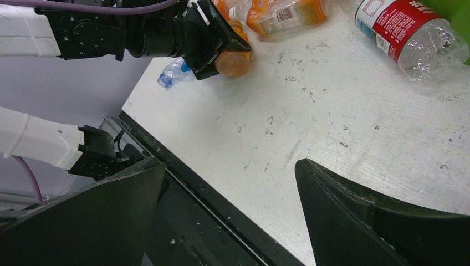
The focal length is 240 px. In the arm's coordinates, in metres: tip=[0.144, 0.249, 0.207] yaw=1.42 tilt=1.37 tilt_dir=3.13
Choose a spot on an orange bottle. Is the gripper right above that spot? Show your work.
Orange bottle: at (232, 61)
Where the gripper would land: (321, 206)
Offset right in the image ≈ -0.101 m
Offset up in the image ≈ 0.254 m
Image right, in the arm's axes = (cos(yaw), sin(yaw)) = (cos(1.42), sin(1.42)) = (0.150, 0.989)
Image up, in the arm's axes = (-sin(yaw), cos(yaw)) = (-0.989, 0.150)
Move = offset right × image right + offset up × image up = -0.101 × (0.150, 0.989) + 0.254 × (-0.989, 0.150) = (-0.266, -0.062) m
Goal = tip + move = (0.144, 0.249) + (-0.266, -0.062) = (-0.122, 0.187) m
Distance to move = √((-0.266)² + (-0.062)²) = 0.273 m
Lined up (within 0.02 m)? 0.273 ≥ 0.02, so no
